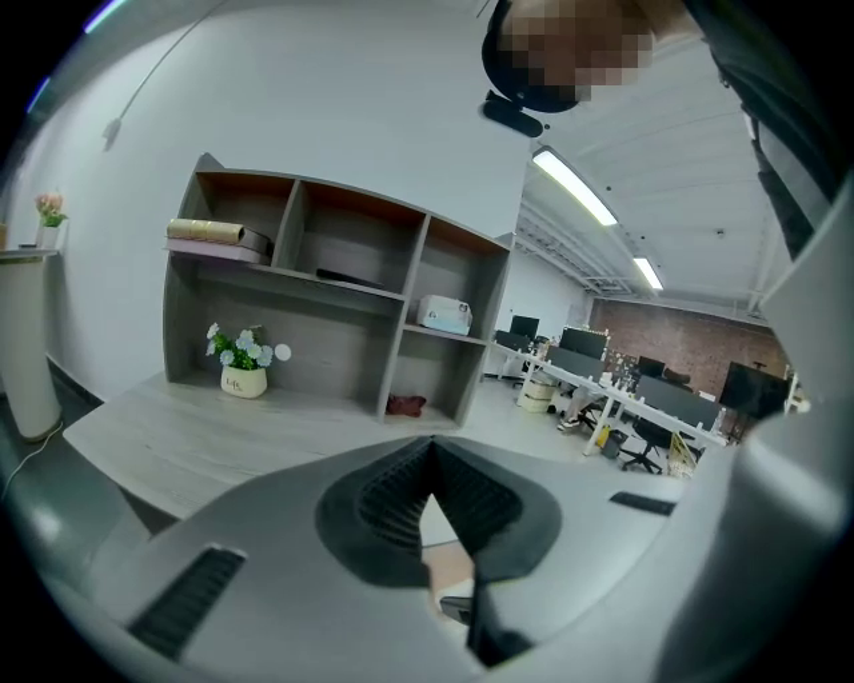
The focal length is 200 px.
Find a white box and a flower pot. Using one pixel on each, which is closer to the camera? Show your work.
White box: at (445, 318), depth ~ 51.7 cm
Flower pot: at (243, 379), depth ~ 39.1 cm
Comparison: 39.1 < 51.7
Closer to the camera: flower pot
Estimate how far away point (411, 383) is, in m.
0.627
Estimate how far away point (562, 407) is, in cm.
297.8
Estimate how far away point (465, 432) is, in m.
0.538
